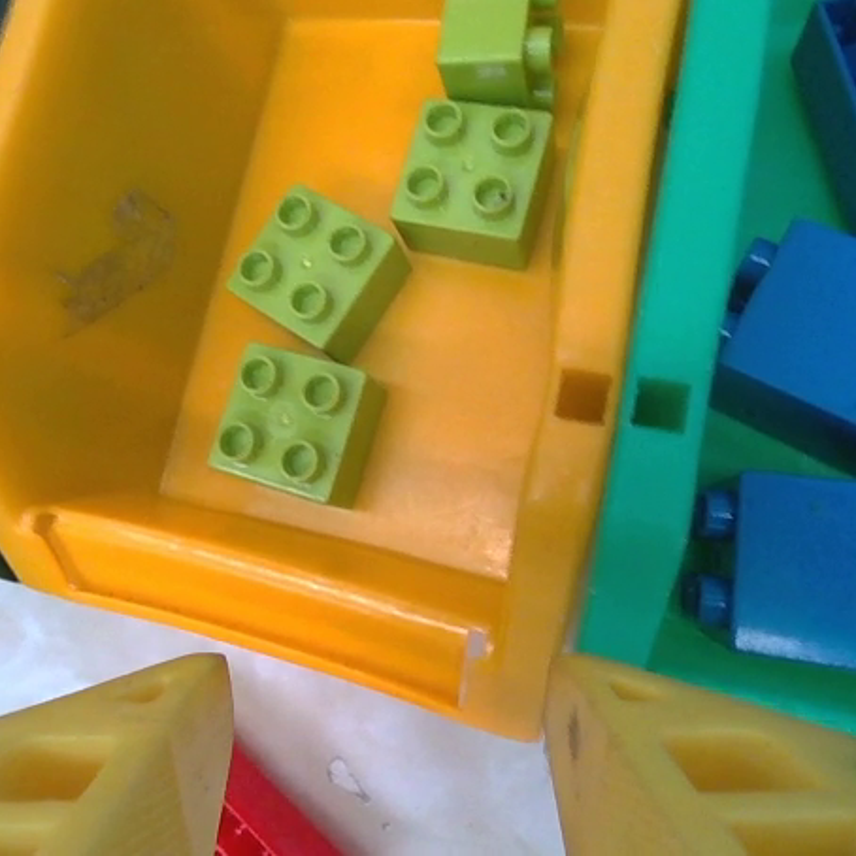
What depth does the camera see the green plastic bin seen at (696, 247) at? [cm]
About 9.6 cm
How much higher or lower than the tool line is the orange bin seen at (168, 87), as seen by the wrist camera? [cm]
Up by 6.6 cm
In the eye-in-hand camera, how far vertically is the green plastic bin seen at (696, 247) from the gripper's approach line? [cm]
Up by 5.0 cm
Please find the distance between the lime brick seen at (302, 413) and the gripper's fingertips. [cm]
About 8.6 cm
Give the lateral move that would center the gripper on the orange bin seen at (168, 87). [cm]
Left by 5.1 cm
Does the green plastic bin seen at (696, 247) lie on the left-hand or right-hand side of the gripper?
Right
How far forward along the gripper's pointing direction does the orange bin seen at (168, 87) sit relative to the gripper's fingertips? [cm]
About 12.1 cm
